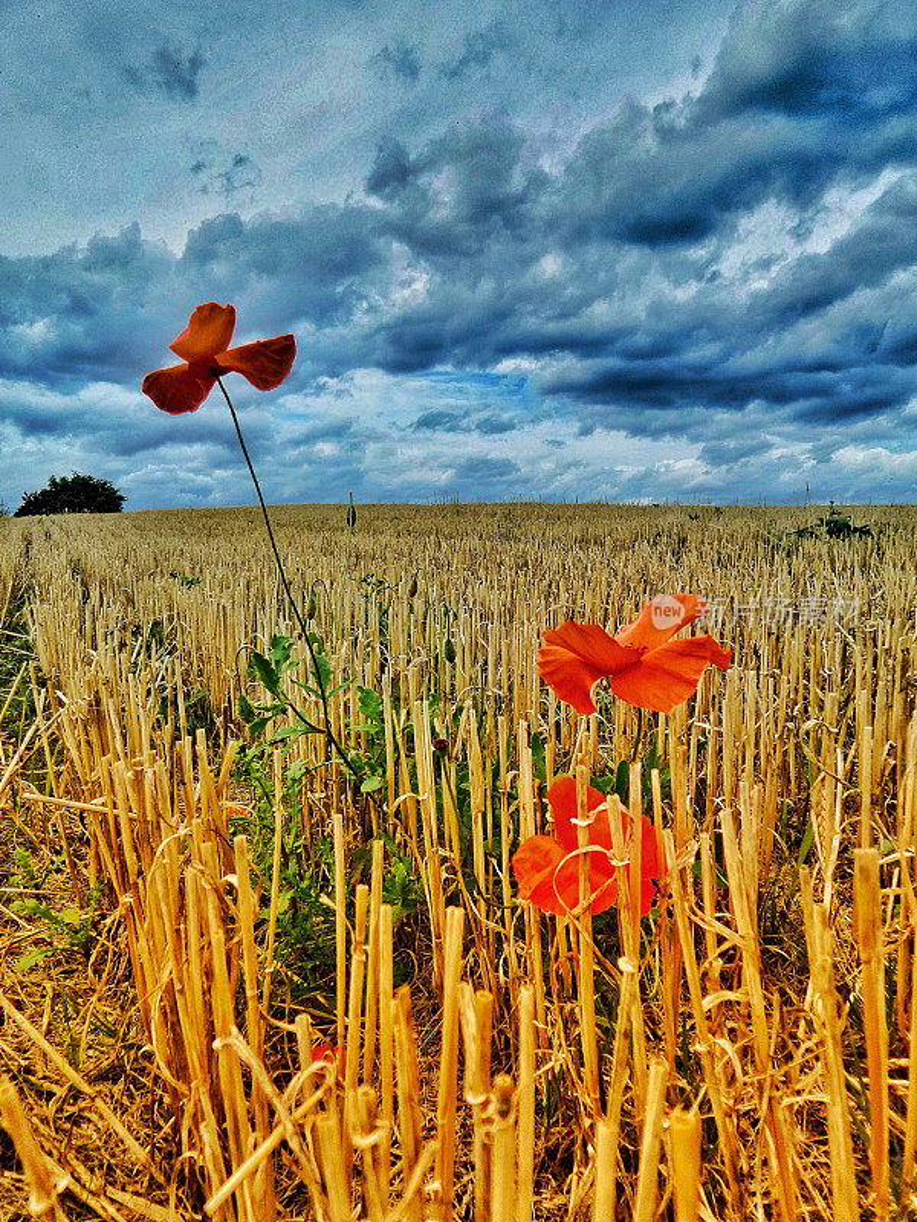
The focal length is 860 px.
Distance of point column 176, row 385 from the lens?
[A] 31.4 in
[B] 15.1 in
B
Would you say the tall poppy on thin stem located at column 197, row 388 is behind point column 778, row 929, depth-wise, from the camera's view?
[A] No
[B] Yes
A
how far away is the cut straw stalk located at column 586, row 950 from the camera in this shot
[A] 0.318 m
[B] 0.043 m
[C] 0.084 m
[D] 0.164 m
A
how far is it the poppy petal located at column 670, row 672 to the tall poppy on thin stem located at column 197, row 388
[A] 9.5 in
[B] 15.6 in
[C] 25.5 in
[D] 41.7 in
A
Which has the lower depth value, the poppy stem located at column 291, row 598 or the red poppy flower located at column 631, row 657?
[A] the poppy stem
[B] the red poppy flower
B
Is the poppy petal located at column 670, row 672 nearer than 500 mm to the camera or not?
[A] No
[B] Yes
B
